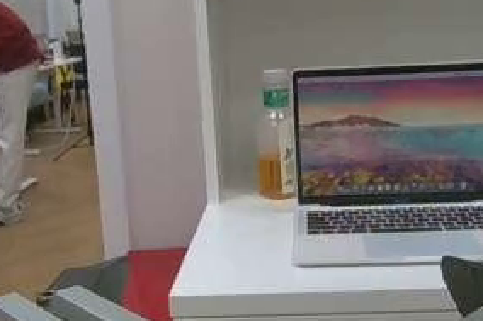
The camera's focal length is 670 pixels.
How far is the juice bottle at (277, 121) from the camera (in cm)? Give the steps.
Real span ≈ 20.2 cm
Opposite edges: (277, 70), (277, 199)
Apparent span = 199 - 70 = 129 px
Depth = focal length × real span / apparent span = 670 × 20.2 / 129 = 104.9 cm
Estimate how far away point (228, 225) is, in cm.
94.6
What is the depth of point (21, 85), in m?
3.40
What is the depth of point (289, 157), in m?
1.05
